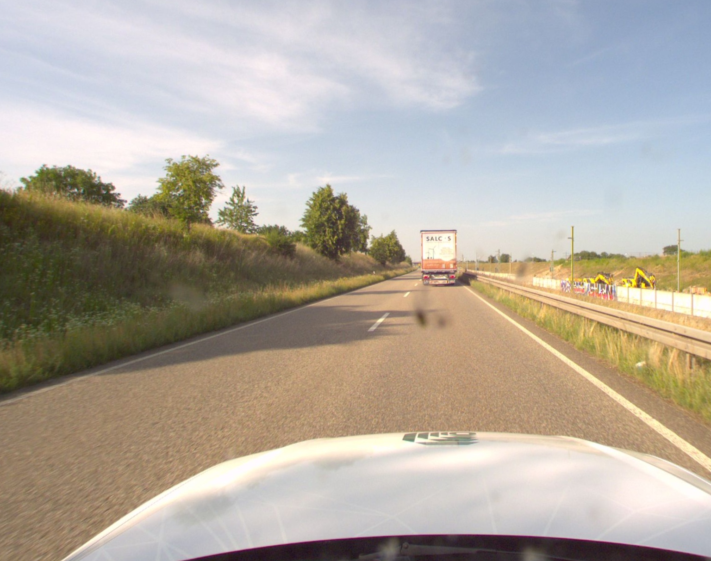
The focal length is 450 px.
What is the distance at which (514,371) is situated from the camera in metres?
6.18

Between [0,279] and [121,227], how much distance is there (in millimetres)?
8505

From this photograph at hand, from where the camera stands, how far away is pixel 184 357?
29.1ft

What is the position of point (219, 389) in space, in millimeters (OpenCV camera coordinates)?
(-1654, 1357, 6198)

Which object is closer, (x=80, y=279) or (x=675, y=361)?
(x=675, y=361)

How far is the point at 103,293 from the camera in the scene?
14.2 m

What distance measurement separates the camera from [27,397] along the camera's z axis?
21.4 feet

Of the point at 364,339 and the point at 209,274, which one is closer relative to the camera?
the point at 364,339

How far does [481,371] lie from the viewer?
6270 mm

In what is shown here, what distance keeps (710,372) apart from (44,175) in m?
82.1

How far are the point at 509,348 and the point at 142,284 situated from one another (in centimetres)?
1314

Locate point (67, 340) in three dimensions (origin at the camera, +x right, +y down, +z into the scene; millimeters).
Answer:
(-4741, 975, 8655)

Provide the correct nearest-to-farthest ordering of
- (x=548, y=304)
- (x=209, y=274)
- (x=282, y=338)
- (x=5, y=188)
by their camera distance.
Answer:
(x=282, y=338) → (x=548, y=304) → (x=5, y=188) → (x=209, y=274)

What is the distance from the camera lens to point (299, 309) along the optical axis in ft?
57.8

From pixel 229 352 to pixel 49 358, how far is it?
102 inches

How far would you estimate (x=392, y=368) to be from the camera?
272 inches

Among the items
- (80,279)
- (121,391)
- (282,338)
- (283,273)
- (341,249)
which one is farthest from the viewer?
(341,249)

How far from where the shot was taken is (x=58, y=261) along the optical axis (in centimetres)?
1373

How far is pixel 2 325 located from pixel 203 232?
641 inches

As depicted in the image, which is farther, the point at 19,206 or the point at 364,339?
the point at 19,206

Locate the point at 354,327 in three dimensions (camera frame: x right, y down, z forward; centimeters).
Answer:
(8, 116, 1153)

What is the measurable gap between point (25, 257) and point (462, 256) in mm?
23479

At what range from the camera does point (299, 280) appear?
31.3 metres
